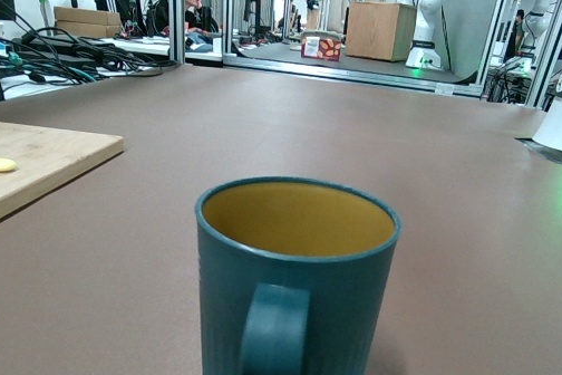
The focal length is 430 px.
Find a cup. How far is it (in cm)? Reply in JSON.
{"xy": [279, 305], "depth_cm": 13.2}
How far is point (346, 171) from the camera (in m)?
0.547
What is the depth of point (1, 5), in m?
0.996
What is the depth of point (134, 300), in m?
0.261
